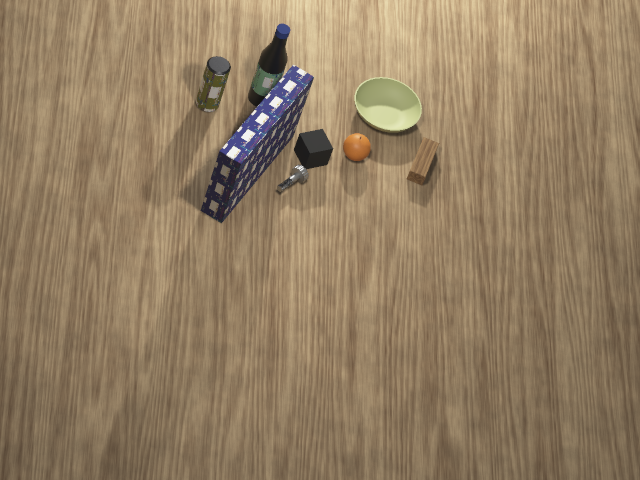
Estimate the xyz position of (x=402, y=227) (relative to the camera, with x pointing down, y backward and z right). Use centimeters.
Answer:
(-2.7, -550.1, 17.9)

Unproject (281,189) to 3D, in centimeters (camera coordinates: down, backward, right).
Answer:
(-10.9, -545.7, -8.3)

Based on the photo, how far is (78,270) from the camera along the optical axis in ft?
17.151

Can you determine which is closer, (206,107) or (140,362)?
(140,362)

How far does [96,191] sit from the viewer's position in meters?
5.365

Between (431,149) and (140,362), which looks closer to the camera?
(140,362)

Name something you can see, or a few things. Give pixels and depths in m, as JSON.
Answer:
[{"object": "bottle", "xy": [270, 66], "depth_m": 5.510}, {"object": "block", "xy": [313, 149], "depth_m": 5.501}]

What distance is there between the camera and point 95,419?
501.5cm

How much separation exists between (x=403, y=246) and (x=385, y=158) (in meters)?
0.243

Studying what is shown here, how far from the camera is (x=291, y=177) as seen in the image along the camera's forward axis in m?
5.479

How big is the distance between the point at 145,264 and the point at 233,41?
0.687 meters

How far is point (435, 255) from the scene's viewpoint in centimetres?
547.5

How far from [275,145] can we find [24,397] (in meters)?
0.840

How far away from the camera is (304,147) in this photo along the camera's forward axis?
18.081ft

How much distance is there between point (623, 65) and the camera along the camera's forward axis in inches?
234.70

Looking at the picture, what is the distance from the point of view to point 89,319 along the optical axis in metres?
5.159

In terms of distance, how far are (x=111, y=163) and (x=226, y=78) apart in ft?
1.037
